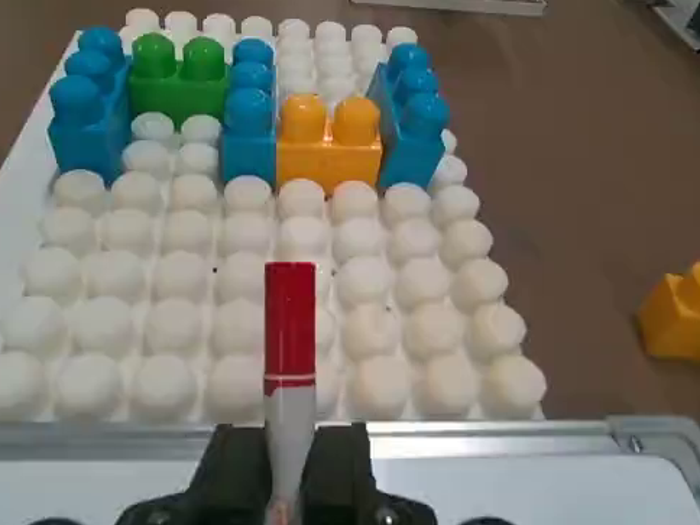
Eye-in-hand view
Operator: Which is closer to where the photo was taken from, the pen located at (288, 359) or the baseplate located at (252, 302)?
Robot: Pretty sure it's the pen.
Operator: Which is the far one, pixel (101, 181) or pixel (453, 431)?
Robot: The farther one is pixel (101, 181).
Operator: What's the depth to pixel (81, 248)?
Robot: Estimated at 28.2 centimeters.
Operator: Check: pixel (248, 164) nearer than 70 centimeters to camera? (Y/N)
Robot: Y
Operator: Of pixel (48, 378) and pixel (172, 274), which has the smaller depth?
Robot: Pixel (48, 378) is nearer.
